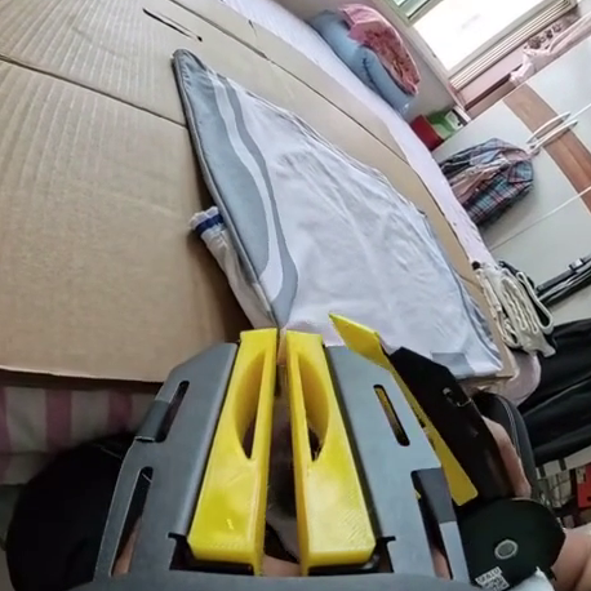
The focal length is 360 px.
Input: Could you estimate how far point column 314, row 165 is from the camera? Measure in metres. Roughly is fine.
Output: Looks like 0.57 m.
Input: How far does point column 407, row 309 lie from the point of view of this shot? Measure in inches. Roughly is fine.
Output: About 22 in.
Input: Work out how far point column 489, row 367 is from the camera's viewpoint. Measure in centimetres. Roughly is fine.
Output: 73 cm from the camera.
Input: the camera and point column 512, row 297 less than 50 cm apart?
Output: no
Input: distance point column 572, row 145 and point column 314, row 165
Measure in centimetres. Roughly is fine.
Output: Just about 295 cm.
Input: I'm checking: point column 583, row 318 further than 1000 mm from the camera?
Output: yes
